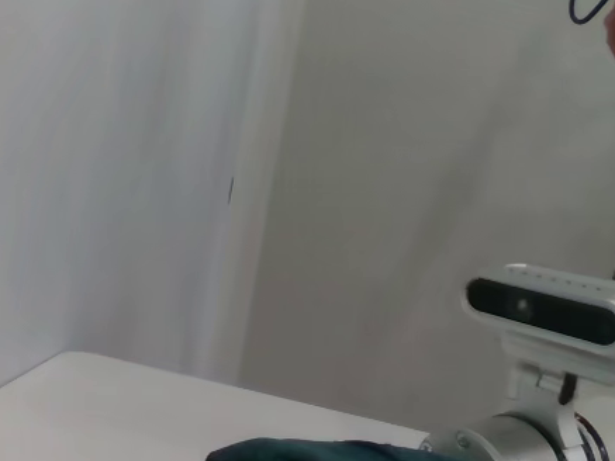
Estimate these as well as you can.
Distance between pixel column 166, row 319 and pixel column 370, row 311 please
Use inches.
22.7 in
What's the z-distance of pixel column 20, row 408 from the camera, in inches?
26.8 in
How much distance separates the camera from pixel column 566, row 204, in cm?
153.7 cm
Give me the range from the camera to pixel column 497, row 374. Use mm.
1590 mm
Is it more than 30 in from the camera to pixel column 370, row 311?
yep
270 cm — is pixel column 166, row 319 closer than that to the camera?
yep
